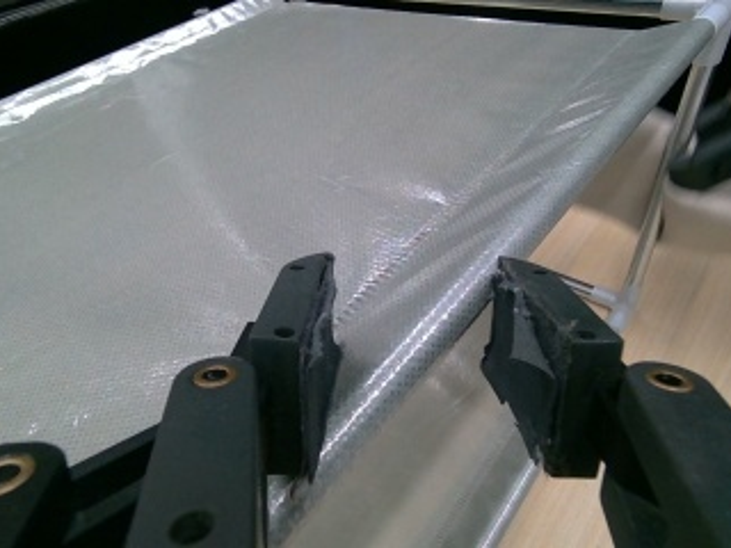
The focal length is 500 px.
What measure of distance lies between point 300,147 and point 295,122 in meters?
0.024

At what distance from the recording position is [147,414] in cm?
12.5

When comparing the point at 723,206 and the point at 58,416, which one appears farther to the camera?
the point at 723,206

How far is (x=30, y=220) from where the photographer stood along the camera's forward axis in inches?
8.50

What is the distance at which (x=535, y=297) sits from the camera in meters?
0.086

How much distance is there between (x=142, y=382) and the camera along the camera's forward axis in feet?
0.449

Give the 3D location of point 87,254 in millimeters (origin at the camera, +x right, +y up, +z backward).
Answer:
(-108, 8, -193)

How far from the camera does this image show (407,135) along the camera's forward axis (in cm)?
21.6

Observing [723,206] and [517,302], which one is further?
[723,206]

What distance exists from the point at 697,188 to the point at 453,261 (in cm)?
21.3

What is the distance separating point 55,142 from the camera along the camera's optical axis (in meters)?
0.264

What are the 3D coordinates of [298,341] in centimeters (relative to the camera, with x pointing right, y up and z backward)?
(-1.0, -1.0, -7.2)

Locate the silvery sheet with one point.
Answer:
(231, 172)

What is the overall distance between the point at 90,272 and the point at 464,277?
148 mm

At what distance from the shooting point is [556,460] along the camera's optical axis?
7.6cm

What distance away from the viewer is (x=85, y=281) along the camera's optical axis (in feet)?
0.595

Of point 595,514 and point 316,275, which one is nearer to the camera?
point 316,275

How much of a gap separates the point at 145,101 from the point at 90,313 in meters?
0.164
